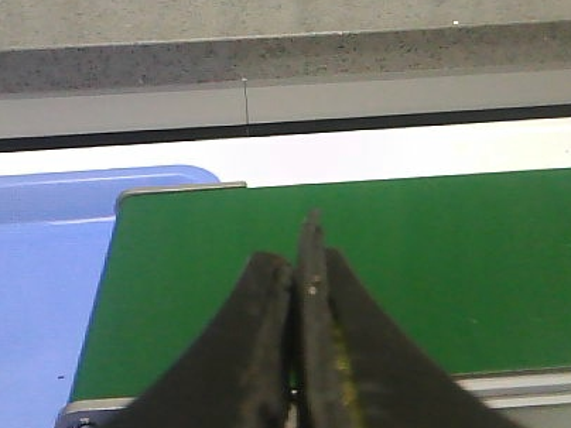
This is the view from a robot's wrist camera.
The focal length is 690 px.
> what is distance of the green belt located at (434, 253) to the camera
37.6 centimeters.
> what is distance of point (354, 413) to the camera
7.0 centimeters.
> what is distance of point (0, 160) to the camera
58.3 centimeters.
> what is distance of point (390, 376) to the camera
7.6 centimeters.
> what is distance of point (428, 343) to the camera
32.8 centimeters.
